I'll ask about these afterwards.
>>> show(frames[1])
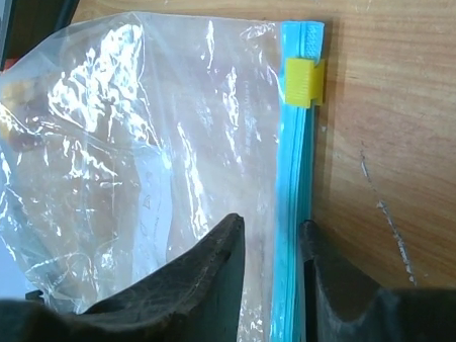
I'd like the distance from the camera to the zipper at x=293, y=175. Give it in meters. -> 0.144 meters.
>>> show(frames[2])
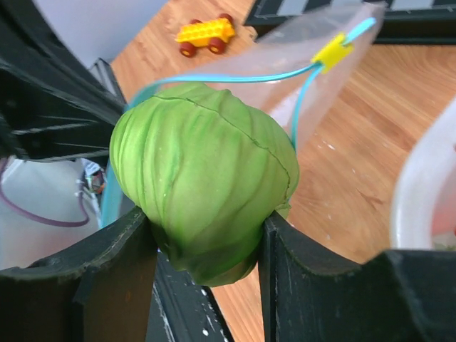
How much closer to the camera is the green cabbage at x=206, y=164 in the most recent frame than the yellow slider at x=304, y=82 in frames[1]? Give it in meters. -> 0.026 meters.
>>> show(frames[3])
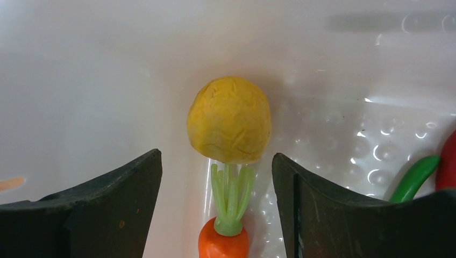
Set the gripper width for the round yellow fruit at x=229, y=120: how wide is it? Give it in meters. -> 0.052 meters.
